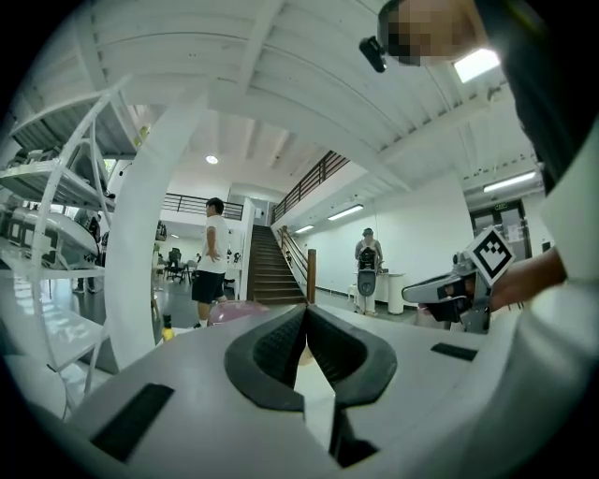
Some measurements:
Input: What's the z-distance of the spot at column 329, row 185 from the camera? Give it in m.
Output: Around 2.94 m
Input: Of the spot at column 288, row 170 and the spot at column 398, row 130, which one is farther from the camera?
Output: The spot at column 288, row 170
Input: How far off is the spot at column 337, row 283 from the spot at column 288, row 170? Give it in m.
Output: Around 6.43 m
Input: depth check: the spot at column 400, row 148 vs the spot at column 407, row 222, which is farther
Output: The spot at column 407, row 222
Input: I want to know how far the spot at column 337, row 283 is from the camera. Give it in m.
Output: Around 4.14 m
